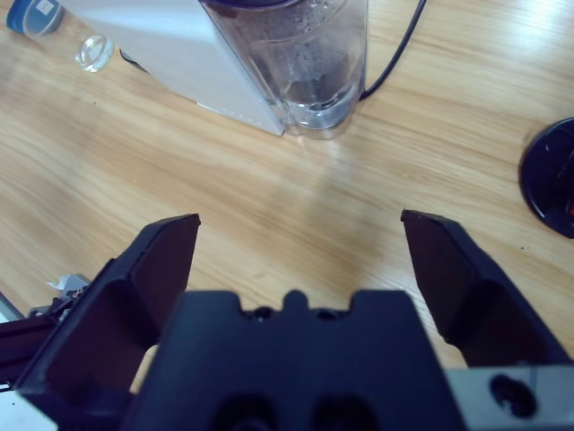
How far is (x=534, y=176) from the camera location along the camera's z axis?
227 millimetres

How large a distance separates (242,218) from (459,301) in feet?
0.82

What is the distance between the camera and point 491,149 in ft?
0.80

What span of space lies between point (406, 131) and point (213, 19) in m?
0.20

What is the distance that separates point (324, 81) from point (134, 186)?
0.913 ft

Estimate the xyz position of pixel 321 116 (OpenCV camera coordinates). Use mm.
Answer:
(25, -102, 242)

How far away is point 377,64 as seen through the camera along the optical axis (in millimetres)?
279

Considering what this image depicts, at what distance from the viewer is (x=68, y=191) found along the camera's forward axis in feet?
1.22

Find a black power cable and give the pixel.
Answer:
(395, 54)

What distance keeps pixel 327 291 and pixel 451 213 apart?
0.14 m

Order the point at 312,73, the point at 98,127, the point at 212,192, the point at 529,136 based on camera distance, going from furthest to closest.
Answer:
the point at 98,127 → the point at 212,192 → the point at 529,136 → the point at 312,73

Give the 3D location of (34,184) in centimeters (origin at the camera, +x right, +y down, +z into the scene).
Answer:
(-39.2, -6.6, 39.3)

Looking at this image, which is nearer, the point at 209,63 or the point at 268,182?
the point at 209,63

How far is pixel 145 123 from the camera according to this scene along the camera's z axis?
350mm

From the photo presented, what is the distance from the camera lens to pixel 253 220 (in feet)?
0.98

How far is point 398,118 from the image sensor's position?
0.881 ft

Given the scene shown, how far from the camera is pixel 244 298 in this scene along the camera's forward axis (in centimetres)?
29.1
